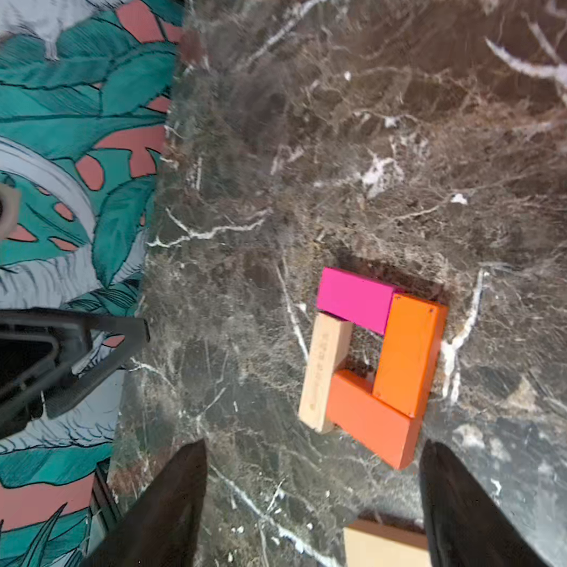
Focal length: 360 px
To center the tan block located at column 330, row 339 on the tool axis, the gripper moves 0.013 metres right and 0.074 metres down.
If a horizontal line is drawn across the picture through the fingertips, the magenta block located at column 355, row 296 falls above it.
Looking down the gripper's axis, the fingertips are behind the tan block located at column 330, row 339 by 0.137 metres.
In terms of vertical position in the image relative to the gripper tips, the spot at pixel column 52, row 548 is further down.
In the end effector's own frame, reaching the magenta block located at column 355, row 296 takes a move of 0.029 metres right, 0.043 metres down and 0.139 metres forward.
